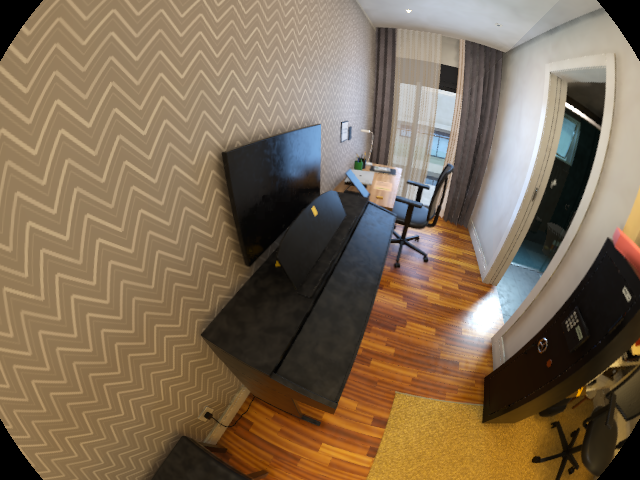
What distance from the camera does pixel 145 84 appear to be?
11.64 inches

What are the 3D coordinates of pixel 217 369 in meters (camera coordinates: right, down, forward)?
(-0.460, 0.581, 0.800)

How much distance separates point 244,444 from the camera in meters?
0.816

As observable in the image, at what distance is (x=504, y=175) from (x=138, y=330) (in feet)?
9.486

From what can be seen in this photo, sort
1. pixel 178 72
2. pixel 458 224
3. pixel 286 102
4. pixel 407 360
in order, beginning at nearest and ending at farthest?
pixel 178 72, pixel 286 102, pixel 407 360, pixel 458 224

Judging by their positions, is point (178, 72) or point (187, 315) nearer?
point (178, 72)

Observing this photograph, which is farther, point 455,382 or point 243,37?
point 455,382

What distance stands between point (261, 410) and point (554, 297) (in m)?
1.865

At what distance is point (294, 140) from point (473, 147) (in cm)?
246.8

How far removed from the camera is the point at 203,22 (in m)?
0.329

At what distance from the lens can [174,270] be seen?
540 mm

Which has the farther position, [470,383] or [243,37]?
[470,383]

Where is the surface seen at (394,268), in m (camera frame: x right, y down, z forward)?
(0.723, 0.277, 2.050)

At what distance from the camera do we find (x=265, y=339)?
2.059 ft

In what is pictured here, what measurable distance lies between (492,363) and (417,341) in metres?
0.688

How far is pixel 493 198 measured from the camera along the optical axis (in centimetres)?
193.7

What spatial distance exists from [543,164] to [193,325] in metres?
2.432

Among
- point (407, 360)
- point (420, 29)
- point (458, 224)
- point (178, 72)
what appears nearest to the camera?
point (178, 72)

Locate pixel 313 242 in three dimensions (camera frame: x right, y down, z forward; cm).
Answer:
(-2.7, 1.0, 91.8)

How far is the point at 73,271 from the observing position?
247 mm

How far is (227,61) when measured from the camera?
477 mm

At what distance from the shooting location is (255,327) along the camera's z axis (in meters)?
0.661

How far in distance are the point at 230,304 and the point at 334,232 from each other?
23.42 inches
